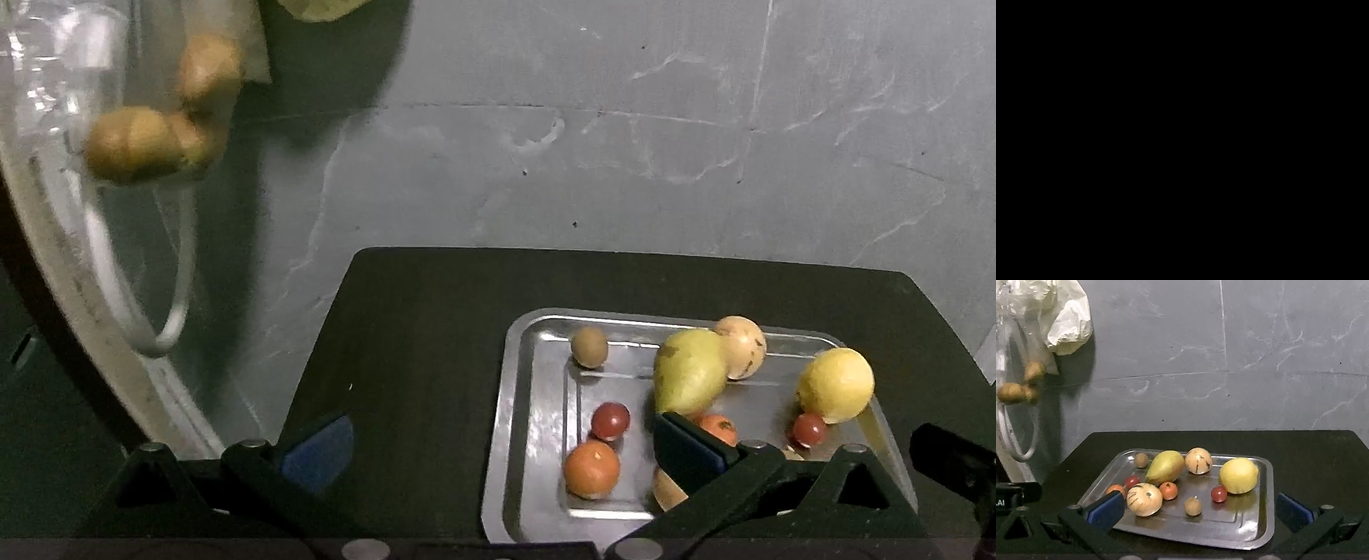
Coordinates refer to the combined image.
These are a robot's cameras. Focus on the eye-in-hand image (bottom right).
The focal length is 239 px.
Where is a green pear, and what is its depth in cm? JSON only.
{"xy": [1166, 466], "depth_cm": 39.4}
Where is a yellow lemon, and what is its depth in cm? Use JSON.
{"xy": [1238, 476], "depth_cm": 35.0}
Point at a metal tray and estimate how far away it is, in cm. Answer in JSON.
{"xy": [1249, 536], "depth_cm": 30.3}
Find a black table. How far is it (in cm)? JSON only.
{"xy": [1325, 469], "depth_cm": 40.6}
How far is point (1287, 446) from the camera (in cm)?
48.7
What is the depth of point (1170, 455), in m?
0.41
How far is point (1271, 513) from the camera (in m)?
0.32
